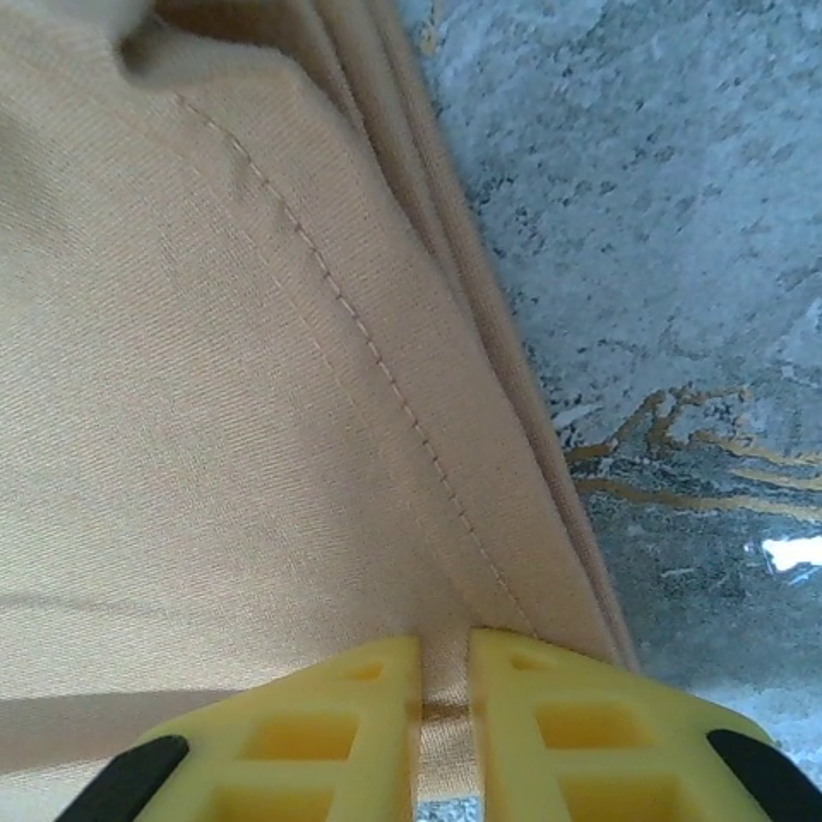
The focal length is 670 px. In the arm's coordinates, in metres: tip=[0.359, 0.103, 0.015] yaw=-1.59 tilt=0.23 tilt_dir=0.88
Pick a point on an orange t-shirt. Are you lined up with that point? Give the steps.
Orange t-shirt: at (148, 377)
Spot straight below the gripper: (448, 663)
Gap right in the image ≈ -0.037 m
Gap up in the image ≈ 0.041 m
Image right, in the arm's axes = (cos(yaw), sin(yaw)) = (cos(-1.59), sin(-1.59)) = (-0.019, -1.000)
Image up, in the arm's axes = (-sin(yaw), cos(yaw)) = (1.000, -0.019)
Move = gap right * image right + gap up * image up = -0.037 * (-0.019, -1.000) + 0.041 * (1.000, -0.019) = (0.042, 0.036) m
New position = tip + move = (0.359, 0.103) + (0.042, 0.036) = (0.401, 0.139) m
Distance to move = sqrt(0.042^2 + 0.036^2) = 0.055 m
Lined up (within 0.02 m)? 0.055 >= 0.02, so no
